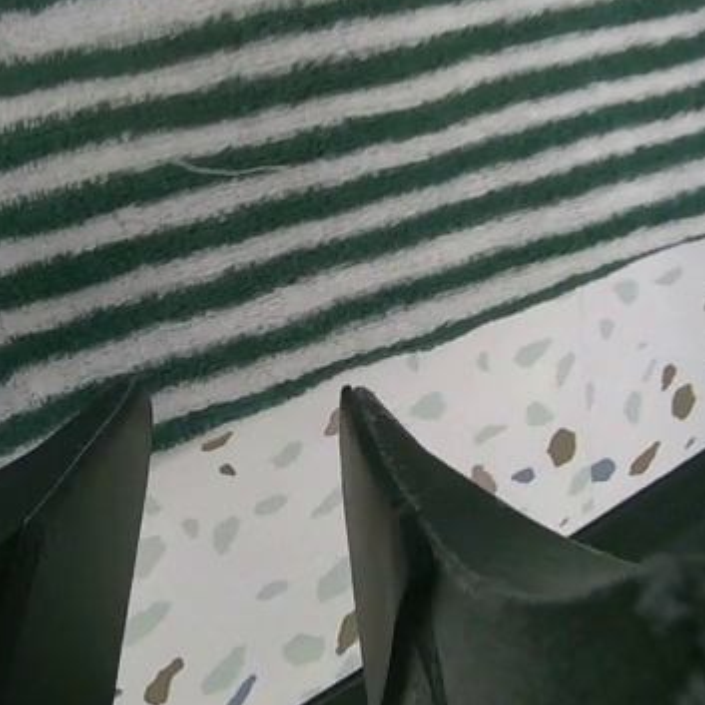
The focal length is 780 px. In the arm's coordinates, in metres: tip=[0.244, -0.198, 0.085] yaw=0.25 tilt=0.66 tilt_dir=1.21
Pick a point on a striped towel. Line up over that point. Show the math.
Striped towel: at (228, 92)
Where the gripper would land: (140, 282)
Gap right in the picture ≈ 0.026 m
Gap up in the picture ≈ 0.050 m
Picture right, in the arm's axes = (cos(yaw), sin(yaw)) = (cos(0.25), sin(0.25)) = (0.969, 0.247)
Picture up, in the arm's axes = (-sin(yaw), cos(yaw)) = (-0.247, 0.969)
Move = gap right × picture right + gap up × picture up = 0.026 × (0.969, 0.247) + 0.050 × (-0.247, 0.969) = (0.013, 0.055) m
Target = tip + move = (0.244, -0.198) + (0.013, 0.055) = (0.257, -0.143) m
Length of the move = √(0.013² + 0.055²) = 0.057 m
Lined up already (within 0.02 m)? 0.057 ≥ 0.02, so no
